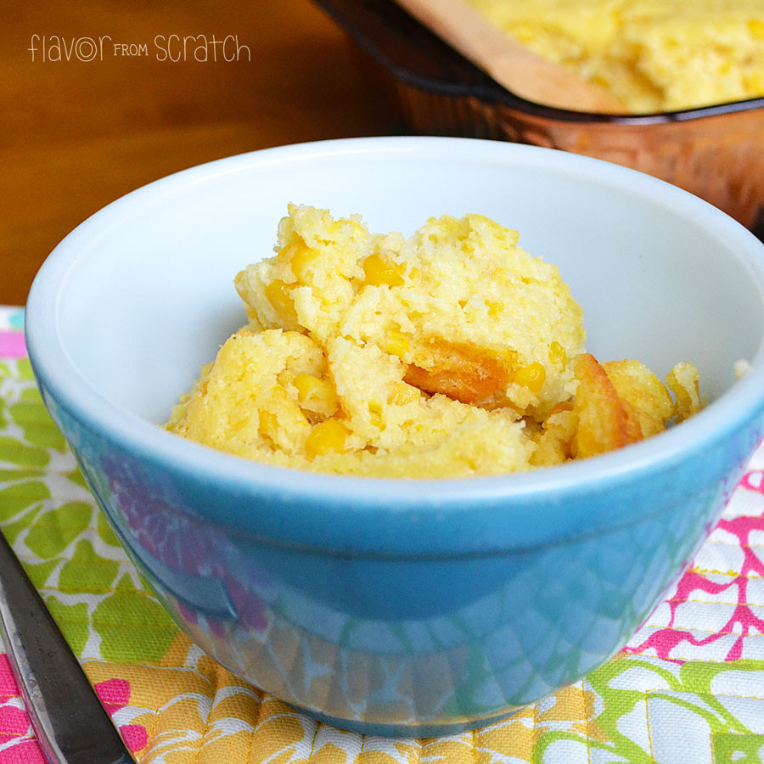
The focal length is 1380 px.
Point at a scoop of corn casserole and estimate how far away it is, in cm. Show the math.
Position in the image: (418, 358)
Endpoints: (222, 345), (693, 379)
Span in pixels = √((693 - 222)² + (379 - 345)²) = 472 px
Real span ≈ 9.2 cm
Depth = focal length × real span / span in pixels = 1380 × 9.2 / 472 = 26.9 cm
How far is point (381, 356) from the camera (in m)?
0.27
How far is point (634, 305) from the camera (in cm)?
29.5
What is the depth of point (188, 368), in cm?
29.8
